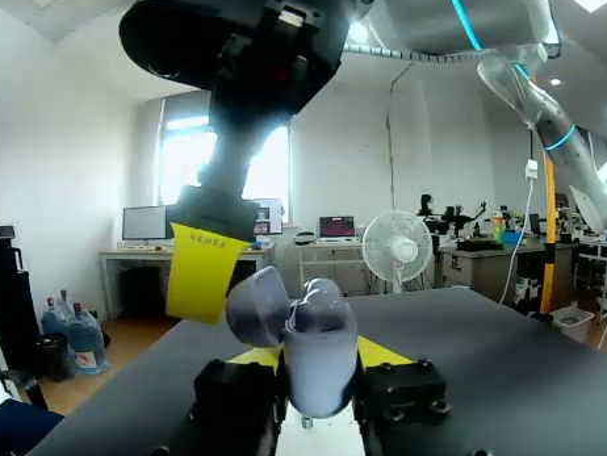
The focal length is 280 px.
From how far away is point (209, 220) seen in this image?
0.09m

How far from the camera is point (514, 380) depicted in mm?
214

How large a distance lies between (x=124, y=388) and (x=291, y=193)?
108.22 inches

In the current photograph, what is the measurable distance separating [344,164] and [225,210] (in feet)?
9.52

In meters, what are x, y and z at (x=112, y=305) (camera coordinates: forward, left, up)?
(2.383, 2.078, -0.817)

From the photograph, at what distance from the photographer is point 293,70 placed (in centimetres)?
9.0

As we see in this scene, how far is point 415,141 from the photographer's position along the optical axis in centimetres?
276.9

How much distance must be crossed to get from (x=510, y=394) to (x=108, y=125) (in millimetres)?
3432

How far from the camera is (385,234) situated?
1.20 m

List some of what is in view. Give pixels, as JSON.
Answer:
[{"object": "case", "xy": [319, 326]}]

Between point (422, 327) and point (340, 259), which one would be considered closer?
point (422, 327)

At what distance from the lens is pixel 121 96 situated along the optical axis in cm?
245.1

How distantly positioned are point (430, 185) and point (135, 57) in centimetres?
305.0

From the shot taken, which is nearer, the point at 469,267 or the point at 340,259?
the point at 469,267

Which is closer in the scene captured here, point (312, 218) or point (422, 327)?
point (422, 327)

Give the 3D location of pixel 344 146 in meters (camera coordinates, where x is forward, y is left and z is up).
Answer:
(2.877, -0.440, 0.882)

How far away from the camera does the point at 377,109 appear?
2838mm

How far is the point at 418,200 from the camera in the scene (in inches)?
109.46
